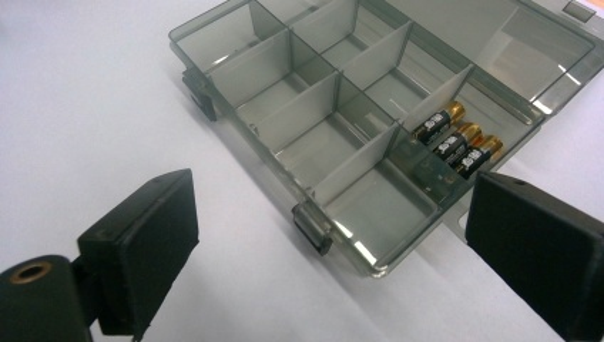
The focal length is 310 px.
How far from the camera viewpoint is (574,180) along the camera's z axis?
0.637ft

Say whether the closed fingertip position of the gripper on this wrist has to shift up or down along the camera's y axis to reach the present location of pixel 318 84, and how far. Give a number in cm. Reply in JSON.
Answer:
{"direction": "up", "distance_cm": 5.7}

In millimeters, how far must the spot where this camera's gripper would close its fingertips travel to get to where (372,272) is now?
55

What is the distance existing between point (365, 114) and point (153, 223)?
14.8cm

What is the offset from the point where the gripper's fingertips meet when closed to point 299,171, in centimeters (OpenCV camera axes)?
(-1.0, -0.6, 9.0)

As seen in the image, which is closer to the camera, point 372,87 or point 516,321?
point 516,321

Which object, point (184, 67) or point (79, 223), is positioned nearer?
point (79, 223)

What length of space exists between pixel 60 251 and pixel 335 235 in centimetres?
16.8

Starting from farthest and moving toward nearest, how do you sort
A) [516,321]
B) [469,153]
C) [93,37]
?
[93,37] → [469,153] → [516,321]

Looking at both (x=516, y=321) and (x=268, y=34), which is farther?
(x=268, y=34)

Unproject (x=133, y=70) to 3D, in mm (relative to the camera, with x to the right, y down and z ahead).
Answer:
(-134, -80, 245)

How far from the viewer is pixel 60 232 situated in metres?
0.192

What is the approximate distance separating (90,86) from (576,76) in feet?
1.193

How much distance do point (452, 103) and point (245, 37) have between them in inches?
6.38

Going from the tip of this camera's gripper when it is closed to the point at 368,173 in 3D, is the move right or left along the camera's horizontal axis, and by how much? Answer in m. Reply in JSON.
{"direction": "right", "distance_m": 0.034}

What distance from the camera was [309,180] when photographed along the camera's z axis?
20.0 centimetres

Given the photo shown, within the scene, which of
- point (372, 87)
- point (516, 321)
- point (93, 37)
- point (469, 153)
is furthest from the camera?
point (93, 37)

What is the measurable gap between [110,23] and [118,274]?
0.286 meters

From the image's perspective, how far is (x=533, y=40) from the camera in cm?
24.0

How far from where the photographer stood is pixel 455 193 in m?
0.157

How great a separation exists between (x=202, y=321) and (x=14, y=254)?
0.412 feet

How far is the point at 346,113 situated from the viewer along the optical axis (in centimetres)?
20.9

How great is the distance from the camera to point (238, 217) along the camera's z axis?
0.631 feet

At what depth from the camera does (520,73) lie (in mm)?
228

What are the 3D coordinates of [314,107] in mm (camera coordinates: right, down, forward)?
(8, -40, 195)

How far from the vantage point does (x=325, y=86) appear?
0.187 metres

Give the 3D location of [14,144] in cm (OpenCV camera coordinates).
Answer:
(-20.5, -1.9, 22.0)
